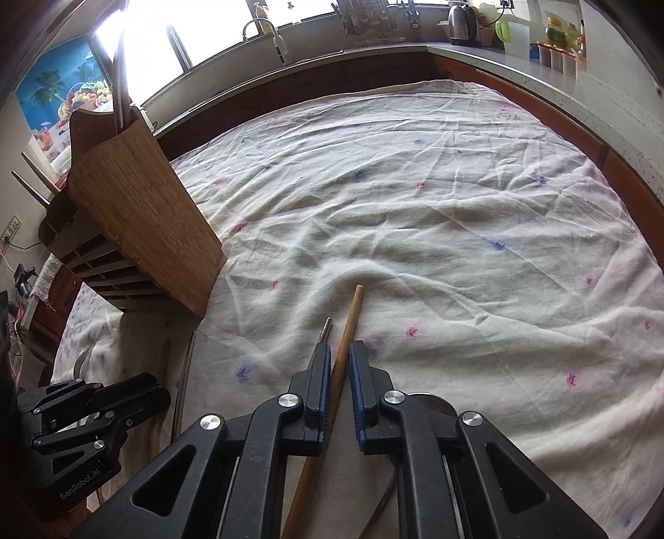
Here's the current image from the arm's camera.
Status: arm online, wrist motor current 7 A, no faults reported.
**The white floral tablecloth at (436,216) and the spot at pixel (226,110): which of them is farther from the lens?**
the spot at pixel (226,110)

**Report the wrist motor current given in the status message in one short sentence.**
The wrist motor current is 7 A.

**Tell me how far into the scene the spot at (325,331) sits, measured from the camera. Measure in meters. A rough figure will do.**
approximately 0.14 m

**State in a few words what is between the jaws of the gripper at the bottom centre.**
a thin wooden stick

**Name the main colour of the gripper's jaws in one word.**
Black

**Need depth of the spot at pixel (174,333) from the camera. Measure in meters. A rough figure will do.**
approximately 0.16 m

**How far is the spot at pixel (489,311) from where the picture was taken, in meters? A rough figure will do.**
approximately 0.12 m

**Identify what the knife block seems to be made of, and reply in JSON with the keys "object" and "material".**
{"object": "knife block", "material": "wood"}

